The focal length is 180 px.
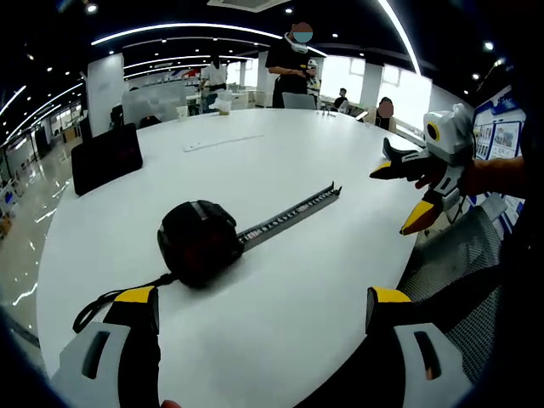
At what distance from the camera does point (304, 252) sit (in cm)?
23.7

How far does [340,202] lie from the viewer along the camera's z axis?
1.099 feet

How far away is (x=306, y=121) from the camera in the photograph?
3.213 ft

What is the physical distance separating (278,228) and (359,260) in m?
0.130

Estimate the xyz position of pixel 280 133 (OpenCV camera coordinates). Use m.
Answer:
(0.051, -0.307, 0.693)

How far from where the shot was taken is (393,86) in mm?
3211

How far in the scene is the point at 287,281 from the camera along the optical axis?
7.96 inches

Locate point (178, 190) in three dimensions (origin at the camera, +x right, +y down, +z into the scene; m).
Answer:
(-0.179, -0.034, 0.327)

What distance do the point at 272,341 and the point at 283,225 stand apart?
0.536ft

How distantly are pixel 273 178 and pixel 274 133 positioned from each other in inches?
14.35

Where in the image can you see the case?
(107, 160)

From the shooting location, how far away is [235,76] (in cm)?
550.4

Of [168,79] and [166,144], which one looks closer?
[166,144]

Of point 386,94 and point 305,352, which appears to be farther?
point 386,94

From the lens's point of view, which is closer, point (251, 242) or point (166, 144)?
point (251, 242)

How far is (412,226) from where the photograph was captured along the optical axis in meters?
0.151

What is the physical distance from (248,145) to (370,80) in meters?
5.694

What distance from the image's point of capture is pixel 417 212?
0.152 meters
